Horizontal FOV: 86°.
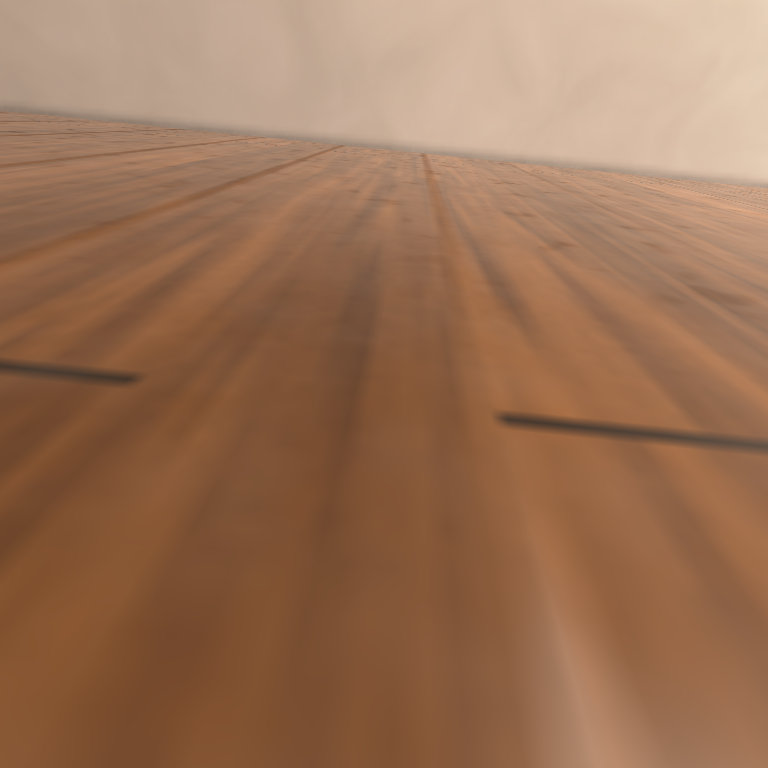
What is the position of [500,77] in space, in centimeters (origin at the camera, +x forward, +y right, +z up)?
(129.3, 36.9, 97.0)

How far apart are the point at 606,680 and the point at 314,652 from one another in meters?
0.060

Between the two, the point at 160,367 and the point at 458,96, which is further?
the point at 458,96

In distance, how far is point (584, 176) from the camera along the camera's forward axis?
1.166m

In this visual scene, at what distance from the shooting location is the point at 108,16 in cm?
127.1

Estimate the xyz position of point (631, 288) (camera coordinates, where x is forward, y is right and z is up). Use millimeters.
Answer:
(309, 187, 72)

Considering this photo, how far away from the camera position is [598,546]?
111 mm

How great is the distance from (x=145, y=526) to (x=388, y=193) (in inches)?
23.23

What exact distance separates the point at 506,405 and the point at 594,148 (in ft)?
5.252

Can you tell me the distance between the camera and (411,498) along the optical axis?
119 millimetres

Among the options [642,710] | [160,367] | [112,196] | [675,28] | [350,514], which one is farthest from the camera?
[675,28]

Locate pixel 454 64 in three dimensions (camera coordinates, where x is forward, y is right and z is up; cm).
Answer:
(128.2, 22.1, 100.3)

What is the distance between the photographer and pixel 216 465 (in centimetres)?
12.4

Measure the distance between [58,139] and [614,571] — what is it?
1.152 metres

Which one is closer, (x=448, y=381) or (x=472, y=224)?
(x=448, y=381)

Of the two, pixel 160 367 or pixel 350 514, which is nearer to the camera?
pixel 350 514

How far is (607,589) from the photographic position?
0.330ft

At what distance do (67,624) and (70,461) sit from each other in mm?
53

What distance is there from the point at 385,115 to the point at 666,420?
4.963 feet

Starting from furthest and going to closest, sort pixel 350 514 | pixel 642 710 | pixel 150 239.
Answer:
1. pixel 150 239
2. pixel 350 514
3. pixel 642 710

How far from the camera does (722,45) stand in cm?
121.9

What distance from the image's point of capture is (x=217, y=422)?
140 mm

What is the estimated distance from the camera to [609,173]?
136.0 centimetres
